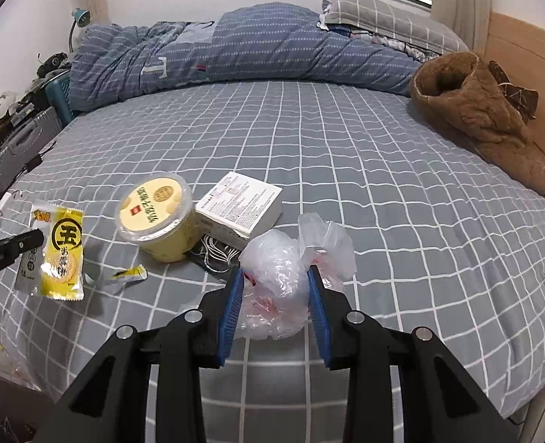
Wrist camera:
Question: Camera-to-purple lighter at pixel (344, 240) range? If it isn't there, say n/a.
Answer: n/a

Question: I'd like to know the distance between point (285, 104) and the yellow lidded cup at pixel (156, 216). If it isn't there, say n/a.
Answer: 48.4 cm

Question: i need the depth for the blue duvet at pixel (252, 50)
If it isn't there, say n/a.
Answer: 61.0 cm

